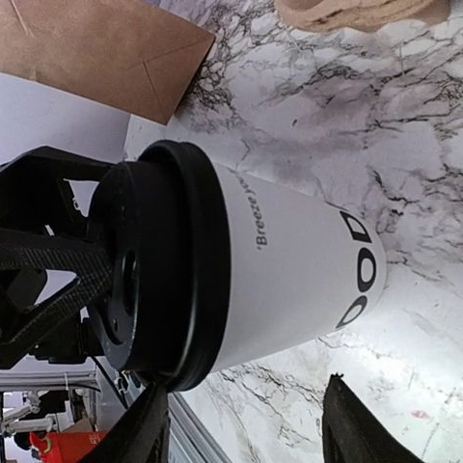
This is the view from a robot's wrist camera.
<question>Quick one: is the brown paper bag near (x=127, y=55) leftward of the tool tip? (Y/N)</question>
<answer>Y</answer>
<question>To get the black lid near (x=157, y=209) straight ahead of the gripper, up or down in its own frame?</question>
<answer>up</answer>
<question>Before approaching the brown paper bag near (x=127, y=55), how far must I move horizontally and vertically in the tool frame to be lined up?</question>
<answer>0.118 m left, then 0.118 m up</answer>
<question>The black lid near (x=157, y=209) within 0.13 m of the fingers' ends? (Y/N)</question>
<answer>Y</answer>
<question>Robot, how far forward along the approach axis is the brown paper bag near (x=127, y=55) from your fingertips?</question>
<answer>0.283 m</answer>
